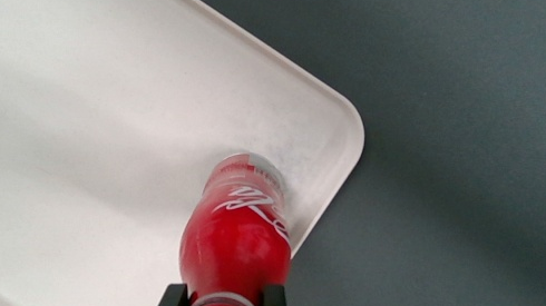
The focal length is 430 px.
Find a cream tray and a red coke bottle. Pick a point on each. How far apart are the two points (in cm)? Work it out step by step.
Cream tray: at (51, 95), depth ≈ 30.8 cm
Red coke bottle: at (235, 228), depth ≈ 16.5 cm
Difference across the image ≈ 15.5 cm
Depth difference = 30.8 − 16.5 = 14.3 cm
Distance = √(difference across the image² + depth difference²) = √(15.5² + 14.3²) = 21.1 cm
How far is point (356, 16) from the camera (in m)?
0.31
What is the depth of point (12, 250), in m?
0.32
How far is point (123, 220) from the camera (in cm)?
31.7
